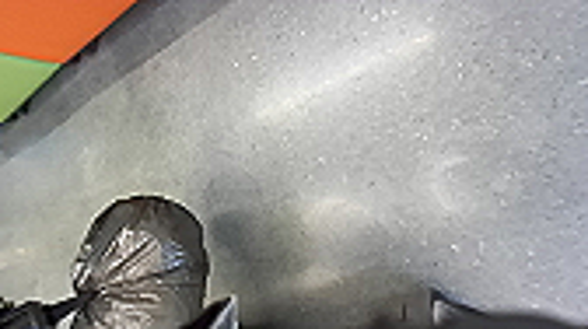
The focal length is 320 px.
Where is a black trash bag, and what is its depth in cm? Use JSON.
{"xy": [141, 260], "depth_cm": 46.4}
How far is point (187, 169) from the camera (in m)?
1.007
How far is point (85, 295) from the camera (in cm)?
50.5
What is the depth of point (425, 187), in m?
0.654
